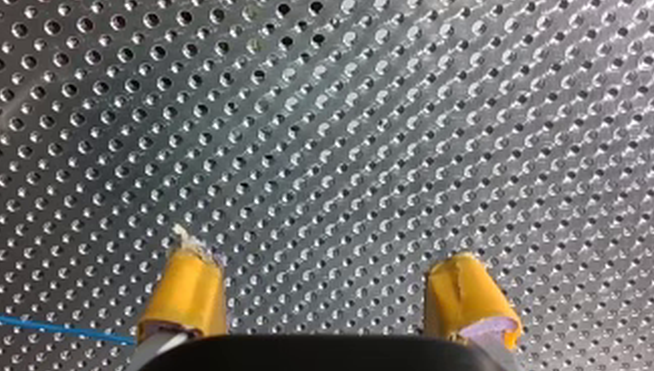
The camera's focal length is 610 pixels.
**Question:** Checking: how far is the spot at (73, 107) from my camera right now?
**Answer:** 39.1 centimetres

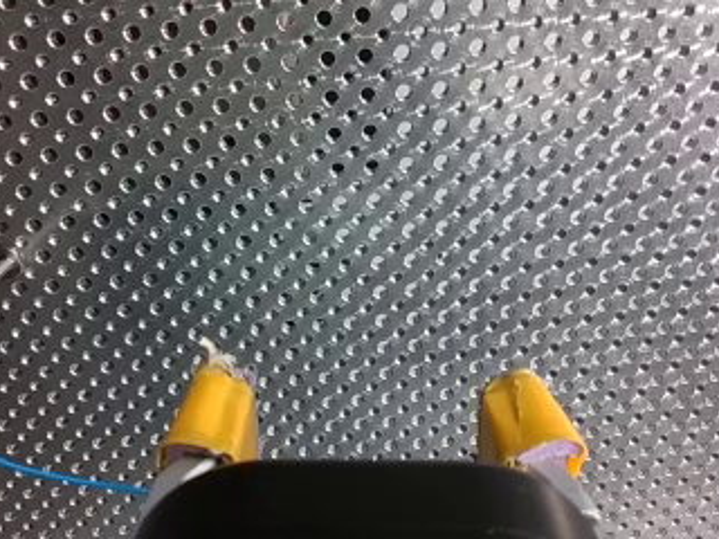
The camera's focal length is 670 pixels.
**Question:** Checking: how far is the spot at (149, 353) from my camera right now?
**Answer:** 43.7 centimetres

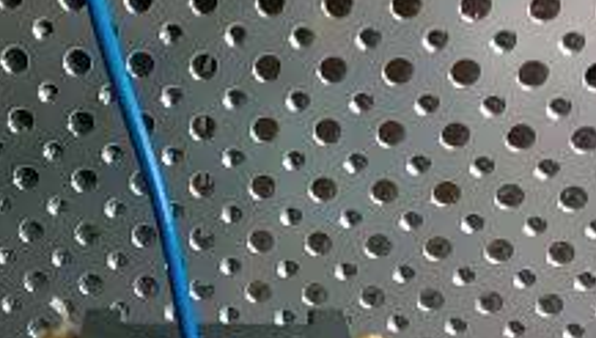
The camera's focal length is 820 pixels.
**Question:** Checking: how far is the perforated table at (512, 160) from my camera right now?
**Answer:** 27.5 centimetres

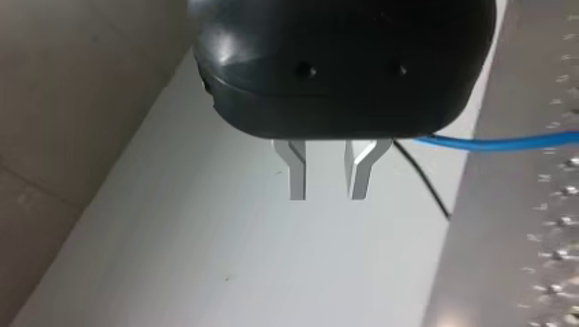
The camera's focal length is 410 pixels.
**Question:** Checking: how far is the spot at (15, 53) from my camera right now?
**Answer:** 186.8 centimetres

